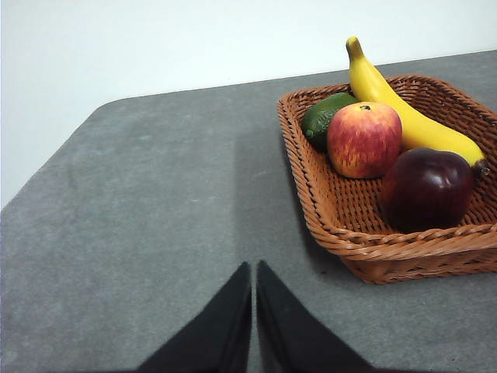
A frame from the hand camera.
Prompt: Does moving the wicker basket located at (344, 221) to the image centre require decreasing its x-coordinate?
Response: yes

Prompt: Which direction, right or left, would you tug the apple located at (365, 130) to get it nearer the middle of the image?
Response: left

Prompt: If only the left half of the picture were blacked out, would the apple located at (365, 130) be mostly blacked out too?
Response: no

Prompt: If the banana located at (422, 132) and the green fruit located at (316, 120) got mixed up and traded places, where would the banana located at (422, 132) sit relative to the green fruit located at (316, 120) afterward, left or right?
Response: left

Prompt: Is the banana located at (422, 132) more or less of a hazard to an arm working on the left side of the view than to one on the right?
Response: less

